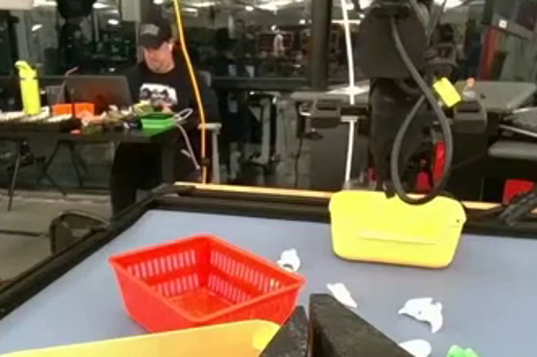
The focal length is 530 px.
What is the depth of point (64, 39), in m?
3.587
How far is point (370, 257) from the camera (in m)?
0.616
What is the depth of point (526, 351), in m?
0.443
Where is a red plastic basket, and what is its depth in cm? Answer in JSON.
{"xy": [195, 281], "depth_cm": 54.0}
